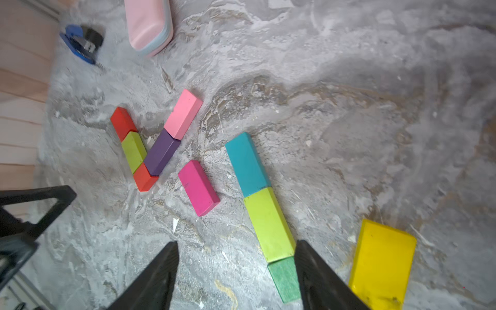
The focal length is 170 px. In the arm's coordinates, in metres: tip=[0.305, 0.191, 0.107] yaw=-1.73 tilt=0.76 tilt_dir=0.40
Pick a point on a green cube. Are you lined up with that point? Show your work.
Green cube: at (284, 279)
Spot straight below the gripper: (277, 222)
Gap right in the image ≈ 0.005 m
Gap up in the image ≈ -0.046 m
Image right, in the arm's axes = (cos(yaw), sin(yaw)) = (cos(-1.73), sin(-1.73)) = (-0.159, -0.987)
Image up, in the arm's axes = (-sin(yaw), cos(yaw)) = (0.987, -0.159)
Move = gap right × image right + gap up × image up = 0.005 × (-0.159, -0.987) + (-0.046) × (0.987, -0.159) = (-0.046, 0.002) m
New position = tip + move = (0.305, 0.191) + (-0.046, 0.002) = (0.259, 0.193) m
Distance to move = √((-0.046)² + 0.002²) = 0.046 m
Lined up (within 0.02 m)? 0.046 ≥ 0.02, so no
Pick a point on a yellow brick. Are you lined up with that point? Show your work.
Yellow brick: at (381, 257)
Spot straight below the gripper: (277, 222)
Gap right in the image ≈ 0.078 m
Gap up in the image ≈ -0.016 m
Image right, in the arm's axes = (cos(yaw), sin(yaw)) = (cos(-1.73), sin(-1.73)) = (-0.159, -0.987)
Image up, in the arm's axes = (-sin(yaw), cos(yaw)) = (0.987, -0.159)
Move = gap right × image right + gap up × image up = 0.078 × (-0.159, -0.987) + (-0.016) × (0.987, -0.159) = (-0.028, -0.074) m
New position = tip + move = (0.305, 0.191) + (-0.028, -0.074) = (0.277, 0.117) m
Distance to move = √((-0.028)² + (-0.074)²) = 0.079 m
Lined up (within 0.02 m)? 0.079 ≥ 0.02, so no
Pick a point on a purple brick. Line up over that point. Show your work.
Purple brick: at (161, 153)
Spot straight below the gripper: (277, 222)
Gap right in the image ≈ -0.162 m
Gap up in the image ≈ 0.072 m
Image right, in the arm's axes = (cos(yaw), sin(yaw)) = (cos(-1.73), sin(-1.73)) = (-0.159, -0.987)
Image up, in the arm's axes = (-sin(yaw), cos(yaw)) = (0.987, -0.159)
Move = gap right × image right + gap up × image up = -0.162 × (-0.159, -0.987) + 0.072 × (0.987, -0.159) = (0.097, 0.148) m
New position = tip + move = (0.305, 0.191) + (0.097, 0.148) = (0.402, 0.339) m
Distance to move = √(0.097² + 0.148²) = 0.177 m
Lined up before moving (within 0.02 m)? 0.177 ≥ 0.02, so no
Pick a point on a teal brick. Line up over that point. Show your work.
Teal brick: at (247, 163)
Spot straight below the gripper: (277, 222)
Gap right in the image ≈ -0.031 m
Gap up in the image ≈ 0.054 m
Image right, in the arm's axes = (cos(yaw), sin(yaw)) = (cos(-1.73), sin(-1.73)) = (-0.159, -0.987)
Image up, in the arm's axes = (-sin(yaw), cos(yaw)) = (0.987, -0.159)
Move = gap right × image right + gap up × image up = -0.031 × (-0.159, -0.987) + 0.054 × (0.987, -0.159) = (0.058, 0.022) m
New position = tip + move = (0.305, 0.191) + (0.058, 0.022) = (0.363, 0.213) m
Distance to move = √(0.058² + 0.022²) = 0.062 m
Lined up before moving (within 0.02 m)? 0.062 ≥ 0.02, so no
